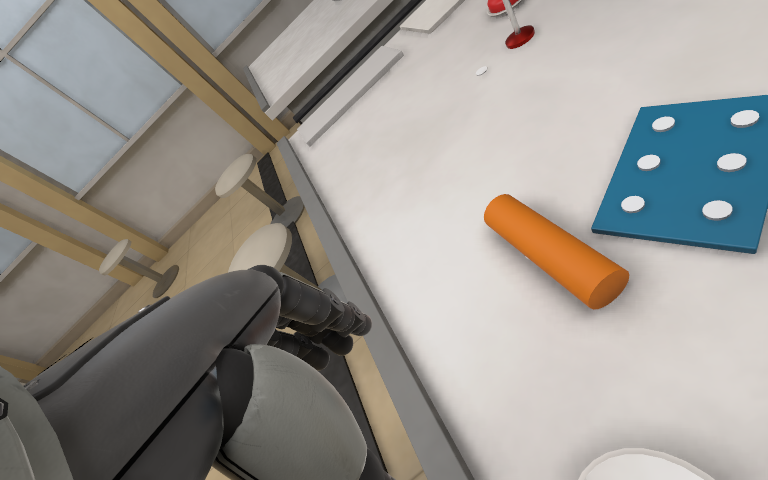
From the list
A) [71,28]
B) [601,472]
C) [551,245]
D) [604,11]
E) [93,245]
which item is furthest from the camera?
[93,245]

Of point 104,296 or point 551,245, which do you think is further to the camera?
point 104,296

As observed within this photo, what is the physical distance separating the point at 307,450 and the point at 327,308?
0.07 m

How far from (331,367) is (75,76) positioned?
10.993ft

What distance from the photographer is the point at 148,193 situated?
12.268 ft

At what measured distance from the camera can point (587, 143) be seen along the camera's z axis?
0.51m

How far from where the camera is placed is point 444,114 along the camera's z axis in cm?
77.1

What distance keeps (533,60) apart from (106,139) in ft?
12.79

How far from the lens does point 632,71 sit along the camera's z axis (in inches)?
21.05

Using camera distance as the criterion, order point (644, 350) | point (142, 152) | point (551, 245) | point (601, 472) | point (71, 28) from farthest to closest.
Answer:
point (142, 152) > point (71, 28) > point (551, 245) > point (644, 350) > point (601, 472)

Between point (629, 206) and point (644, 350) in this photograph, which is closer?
point (644, 350)

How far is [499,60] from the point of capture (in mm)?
761

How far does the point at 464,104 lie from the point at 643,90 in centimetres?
32.2

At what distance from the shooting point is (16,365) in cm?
396.7

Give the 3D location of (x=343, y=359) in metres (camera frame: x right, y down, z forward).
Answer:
(-0.179, 0.527, 1.572)

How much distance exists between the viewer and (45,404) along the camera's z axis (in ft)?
0.16

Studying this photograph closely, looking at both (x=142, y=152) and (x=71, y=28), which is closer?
(x=71, y=28)

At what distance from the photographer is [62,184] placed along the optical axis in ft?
11.21

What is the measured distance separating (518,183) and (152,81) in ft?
12.28

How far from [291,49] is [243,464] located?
2449 millimetres

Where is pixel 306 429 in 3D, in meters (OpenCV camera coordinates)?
(-0.015, 0.038, 0.071)

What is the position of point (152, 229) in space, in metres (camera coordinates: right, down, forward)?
(-2.560, -0.116, 3.942)

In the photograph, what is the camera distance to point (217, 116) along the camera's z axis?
142.09 inches
